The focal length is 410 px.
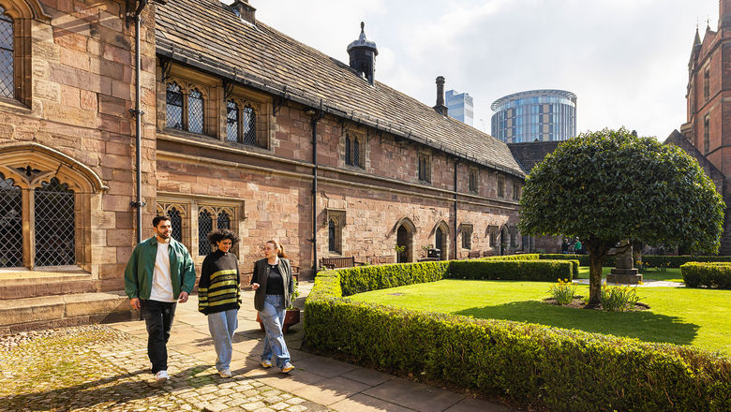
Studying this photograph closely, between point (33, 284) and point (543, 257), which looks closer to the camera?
point (33, 284)

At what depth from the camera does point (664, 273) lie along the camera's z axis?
20.3 meters

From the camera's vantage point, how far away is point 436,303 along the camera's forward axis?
10938 millimetres

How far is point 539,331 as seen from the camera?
461cm

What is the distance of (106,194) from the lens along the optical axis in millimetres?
7844

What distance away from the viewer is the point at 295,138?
1448cm

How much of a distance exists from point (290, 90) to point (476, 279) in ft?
36.5

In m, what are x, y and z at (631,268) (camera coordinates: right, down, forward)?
(10.30, 2.42, 15.96)

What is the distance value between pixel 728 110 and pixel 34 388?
4453 centimetres

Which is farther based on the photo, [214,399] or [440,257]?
[440,257]

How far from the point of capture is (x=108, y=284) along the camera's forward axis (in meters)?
7.85

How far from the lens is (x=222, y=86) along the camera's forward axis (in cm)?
1216

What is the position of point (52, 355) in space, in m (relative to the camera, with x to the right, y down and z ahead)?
(-4.26, 2.03, 5.60)

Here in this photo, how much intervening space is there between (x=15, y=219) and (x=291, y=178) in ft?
26.7

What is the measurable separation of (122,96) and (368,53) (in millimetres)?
17029

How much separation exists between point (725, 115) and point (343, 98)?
33934 mm

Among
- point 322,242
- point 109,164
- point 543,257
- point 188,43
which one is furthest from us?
point 543,257

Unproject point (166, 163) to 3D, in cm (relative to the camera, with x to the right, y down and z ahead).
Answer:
(-526, -113, 1088)

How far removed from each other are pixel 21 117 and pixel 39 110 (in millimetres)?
312

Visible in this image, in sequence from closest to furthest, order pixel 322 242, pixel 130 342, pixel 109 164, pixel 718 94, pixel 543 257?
pixel 130 342, pixel 109 164, pixel 322 242, pixel 543 257, pixel 718 94

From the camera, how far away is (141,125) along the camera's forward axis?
8.34 meters

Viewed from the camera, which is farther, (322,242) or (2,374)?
(322,242)

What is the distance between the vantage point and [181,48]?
36.4 feet
